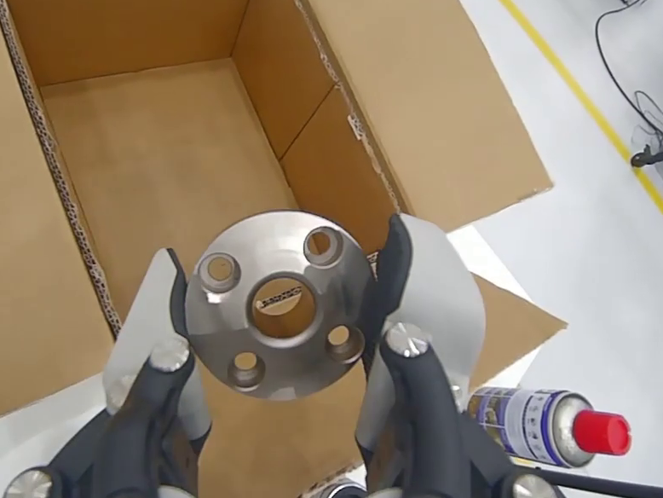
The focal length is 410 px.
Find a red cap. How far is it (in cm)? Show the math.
Location: (602, 433)
Opposite edges: (572, 429), (631, 435)
Span in pixels = √((631 - 572)² + (435 - 429)²) = 59 px
Actual span ≈ 4.4 cm
Distance from the camera = focal length · actual span / span in pixels = 410 · 4.4 / 59 = 30.6 cm
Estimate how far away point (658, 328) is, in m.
1.72
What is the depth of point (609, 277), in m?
1.67
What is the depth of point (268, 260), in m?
0.11
